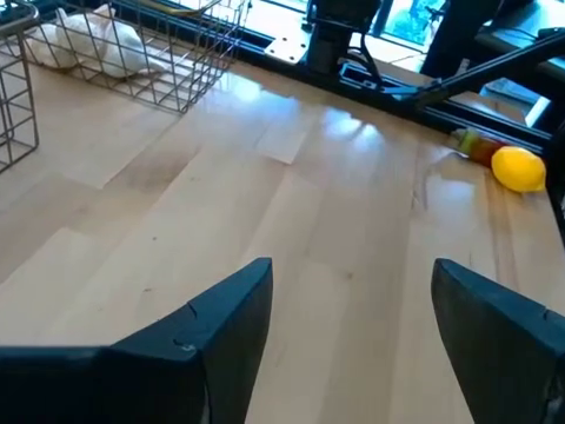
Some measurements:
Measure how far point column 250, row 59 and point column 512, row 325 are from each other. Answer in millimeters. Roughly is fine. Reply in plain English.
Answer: I get 558 mm.
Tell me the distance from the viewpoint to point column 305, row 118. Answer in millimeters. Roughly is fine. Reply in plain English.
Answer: It's roughly 490 mm from the lens.
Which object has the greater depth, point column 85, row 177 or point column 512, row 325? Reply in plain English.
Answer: The more distant is point column 85, row 177.
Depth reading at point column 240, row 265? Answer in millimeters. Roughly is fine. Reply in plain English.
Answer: 317 mm from the camera.
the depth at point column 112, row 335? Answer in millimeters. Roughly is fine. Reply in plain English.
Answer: Its depth is about 261 mm.
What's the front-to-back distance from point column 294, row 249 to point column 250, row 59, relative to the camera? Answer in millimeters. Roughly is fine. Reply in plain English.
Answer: 221 mm more distance.
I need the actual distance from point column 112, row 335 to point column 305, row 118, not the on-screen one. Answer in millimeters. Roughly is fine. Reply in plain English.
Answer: Best guess: 337 mm.
